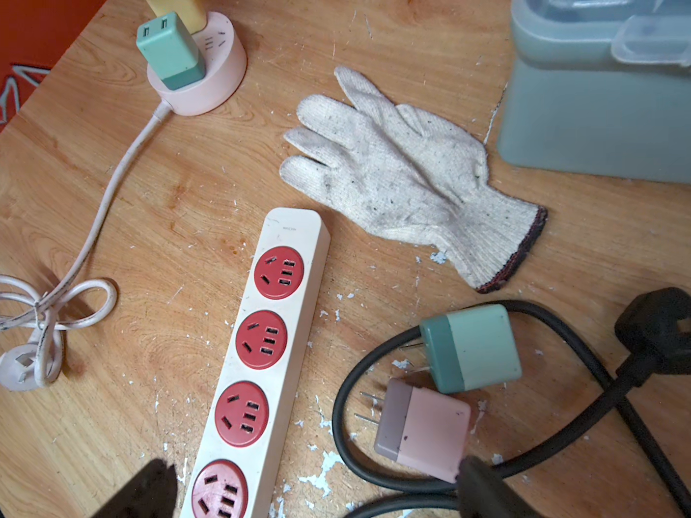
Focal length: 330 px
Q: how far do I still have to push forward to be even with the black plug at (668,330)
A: Something like 81 mm.
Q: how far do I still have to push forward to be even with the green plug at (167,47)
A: Something like 280 mm.
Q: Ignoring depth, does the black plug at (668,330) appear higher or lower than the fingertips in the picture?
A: The black plug at (668,330) is higher in the picture.
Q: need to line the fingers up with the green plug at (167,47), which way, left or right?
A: Left, that's it.
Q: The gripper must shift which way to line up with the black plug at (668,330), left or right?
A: Easy: right.
